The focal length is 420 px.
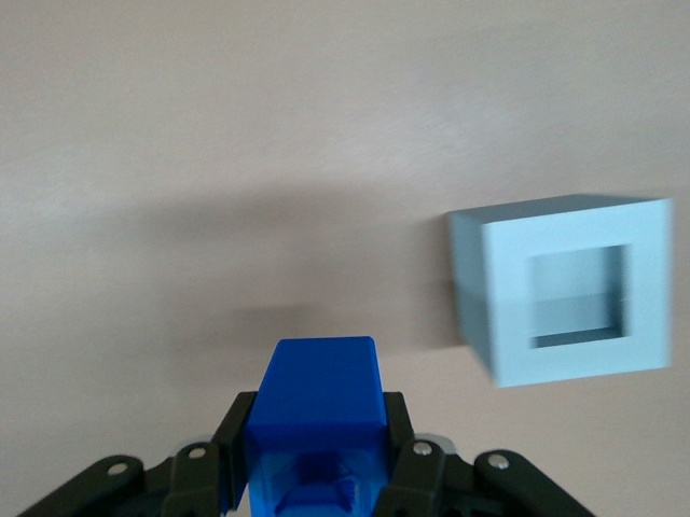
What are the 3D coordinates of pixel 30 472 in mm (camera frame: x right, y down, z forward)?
(-249, 166, 321)

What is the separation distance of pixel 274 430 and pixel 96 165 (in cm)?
24.4

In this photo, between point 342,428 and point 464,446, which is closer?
point 342,428

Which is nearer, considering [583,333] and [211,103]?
[583,333]

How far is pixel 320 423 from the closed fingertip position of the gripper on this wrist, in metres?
0.029

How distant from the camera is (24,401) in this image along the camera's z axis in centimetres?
31.1

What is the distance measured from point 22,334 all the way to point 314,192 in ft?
0.785

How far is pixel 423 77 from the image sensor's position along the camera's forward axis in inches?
10.58

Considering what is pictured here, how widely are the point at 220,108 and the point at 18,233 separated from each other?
0.168 meters

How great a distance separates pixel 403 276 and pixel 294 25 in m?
0.180

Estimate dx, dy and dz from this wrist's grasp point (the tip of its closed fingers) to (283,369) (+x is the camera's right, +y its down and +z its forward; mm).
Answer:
(-16, -10, 7)

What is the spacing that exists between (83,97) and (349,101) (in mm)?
176

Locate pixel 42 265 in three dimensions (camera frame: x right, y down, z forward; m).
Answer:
(-0.218, 0.004, 0.292)

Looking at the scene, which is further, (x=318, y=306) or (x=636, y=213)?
(x=318, y=306)

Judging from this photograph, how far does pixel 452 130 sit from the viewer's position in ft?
0.902

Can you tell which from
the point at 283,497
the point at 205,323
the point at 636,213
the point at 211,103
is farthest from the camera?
the point at 205,323

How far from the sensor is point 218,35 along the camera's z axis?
264 mm

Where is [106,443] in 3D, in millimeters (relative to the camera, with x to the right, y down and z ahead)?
(-188, 142, 317)

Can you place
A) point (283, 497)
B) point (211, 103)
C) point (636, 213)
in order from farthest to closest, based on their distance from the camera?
point (211, 103) → point (636, 213) → point (283, 497)

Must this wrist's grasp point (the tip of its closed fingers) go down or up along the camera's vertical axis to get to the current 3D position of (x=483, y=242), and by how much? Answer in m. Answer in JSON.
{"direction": "up", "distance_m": 0.062}

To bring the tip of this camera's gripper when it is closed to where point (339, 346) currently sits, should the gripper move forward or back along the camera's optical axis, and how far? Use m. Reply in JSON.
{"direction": "forward", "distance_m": 0.029}

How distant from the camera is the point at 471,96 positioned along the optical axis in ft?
0.889

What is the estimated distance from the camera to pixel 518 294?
215mm

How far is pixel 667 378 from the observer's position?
307mm

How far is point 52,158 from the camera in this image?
0.279 metres

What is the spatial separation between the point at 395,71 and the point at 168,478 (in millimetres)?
254

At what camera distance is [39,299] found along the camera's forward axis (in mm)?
297
